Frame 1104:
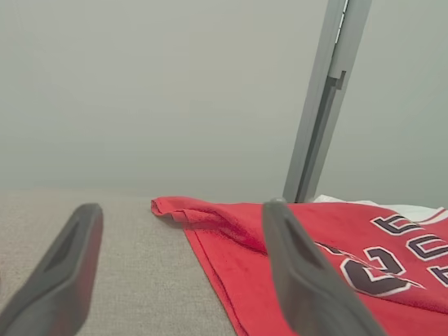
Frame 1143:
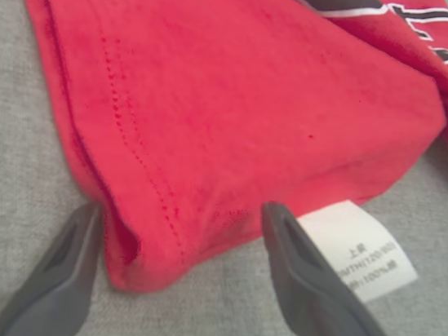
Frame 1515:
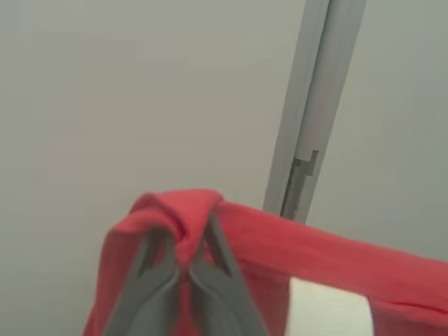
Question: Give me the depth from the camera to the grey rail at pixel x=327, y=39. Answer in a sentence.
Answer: I'd estimate 45.2 centimeters.

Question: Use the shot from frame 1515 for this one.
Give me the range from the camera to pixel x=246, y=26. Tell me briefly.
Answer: About 40.7 centimeters.

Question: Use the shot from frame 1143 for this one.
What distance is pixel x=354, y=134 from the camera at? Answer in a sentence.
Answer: Its depth is about 14.5 centimeters.

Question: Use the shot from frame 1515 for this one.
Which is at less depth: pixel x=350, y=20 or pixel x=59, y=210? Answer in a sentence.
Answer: Pretty sure it's pixel x=59, y=210.

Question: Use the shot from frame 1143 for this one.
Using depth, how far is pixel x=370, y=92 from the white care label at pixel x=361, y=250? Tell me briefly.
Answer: approx 6.9 centimeters

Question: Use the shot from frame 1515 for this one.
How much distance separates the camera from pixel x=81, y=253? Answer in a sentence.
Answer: It's about 41.2 centimeters away.

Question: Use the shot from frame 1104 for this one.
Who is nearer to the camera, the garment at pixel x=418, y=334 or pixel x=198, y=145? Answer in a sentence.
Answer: The garment at pixel x=418, y=334 is the nearer one.

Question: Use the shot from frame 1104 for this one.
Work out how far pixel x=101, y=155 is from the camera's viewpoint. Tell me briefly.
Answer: Roughly 72.5 centimeters.

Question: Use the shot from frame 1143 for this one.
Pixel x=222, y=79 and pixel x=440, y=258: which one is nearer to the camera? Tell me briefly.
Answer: Pixel x=222, y=79, by the look of it.

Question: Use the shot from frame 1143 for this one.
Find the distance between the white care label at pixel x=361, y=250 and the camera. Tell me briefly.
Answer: Roughly 12.1 centimeters.

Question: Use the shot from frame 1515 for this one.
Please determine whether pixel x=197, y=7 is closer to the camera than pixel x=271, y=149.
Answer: yes

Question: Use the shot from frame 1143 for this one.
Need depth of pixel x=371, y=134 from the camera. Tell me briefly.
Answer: Depth: 14.8 centimeters.

